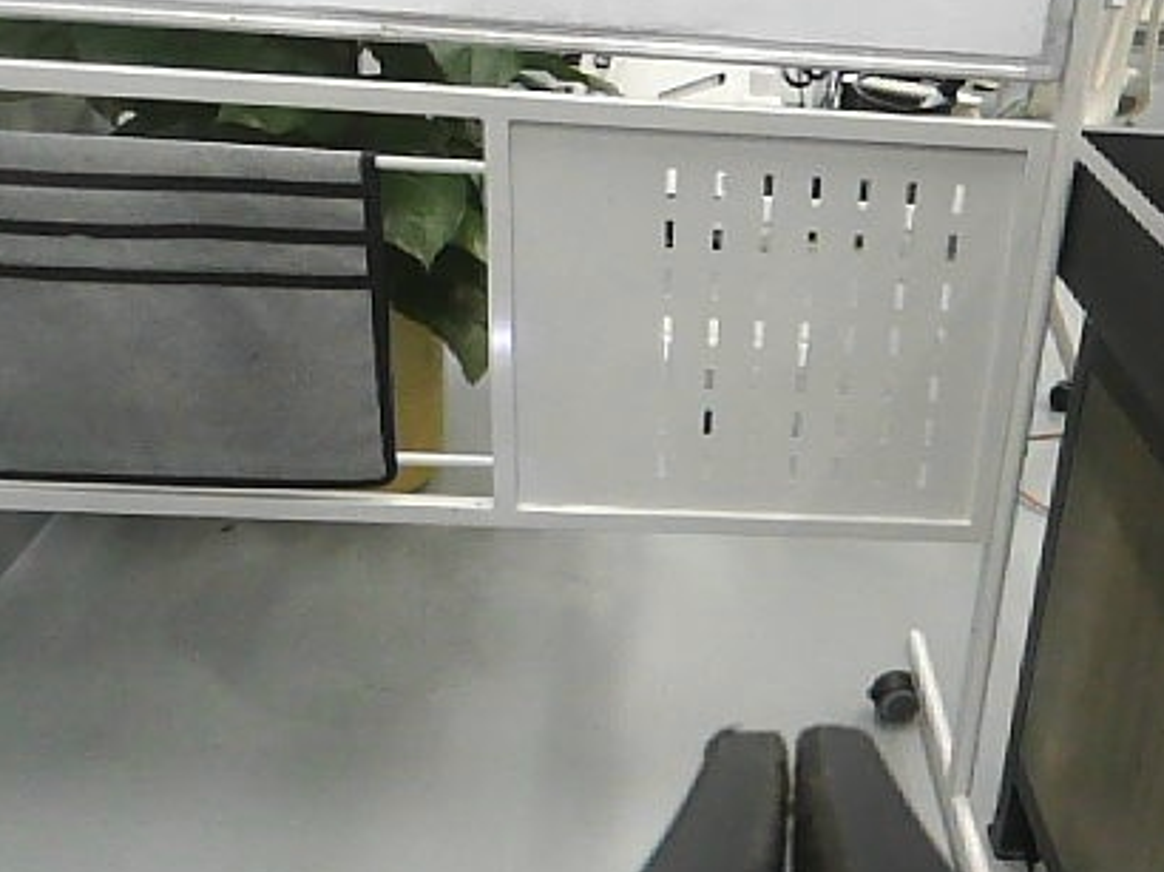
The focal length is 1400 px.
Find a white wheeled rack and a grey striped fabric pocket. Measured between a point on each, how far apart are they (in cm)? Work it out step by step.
White wheeled rack: pixel (773, 313), depth ≈ 115.9 cm
Grey striped fabric pocket: pixel (117, 311), depth ≈ 111.5 cm
Gap in the image plane ≈ 51.7 cm
Depth gap = 115.9 - 111.5 = 4.4 cm
Distance = √(gap in the image plane² + depth gap²) = √(51.7² + 4.4²) = 51.9 cm
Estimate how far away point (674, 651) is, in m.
1.733
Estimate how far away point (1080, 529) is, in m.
1.198
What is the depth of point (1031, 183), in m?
1.112
